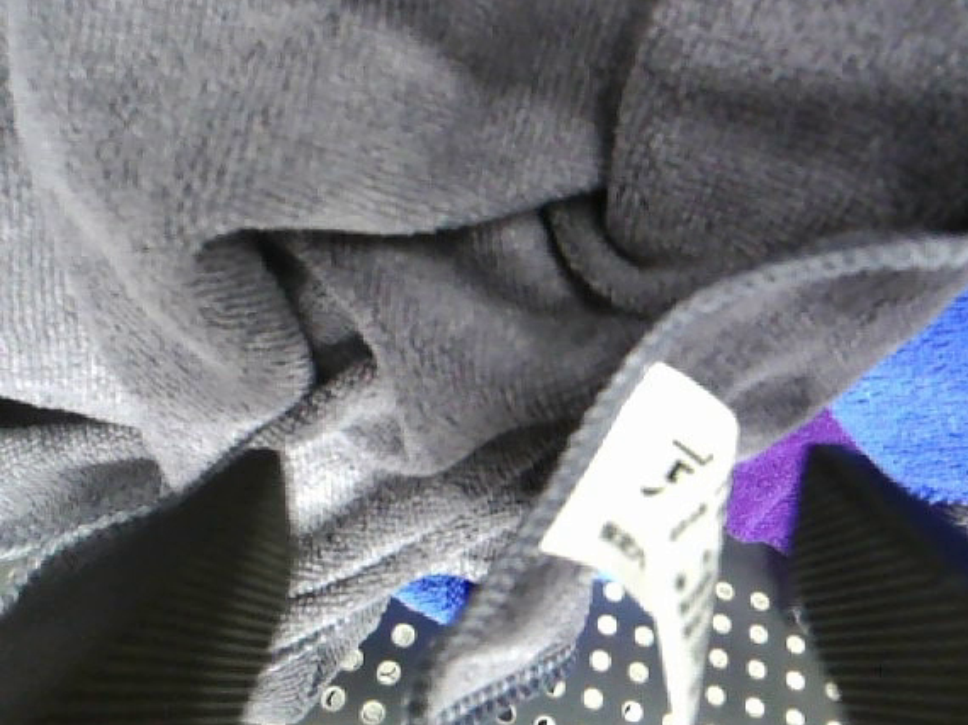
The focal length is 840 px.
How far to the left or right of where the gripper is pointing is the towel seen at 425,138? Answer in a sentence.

The left-right offset of the towel seen at 425,138 with respect to the end effector is 14 millimeters to the left.

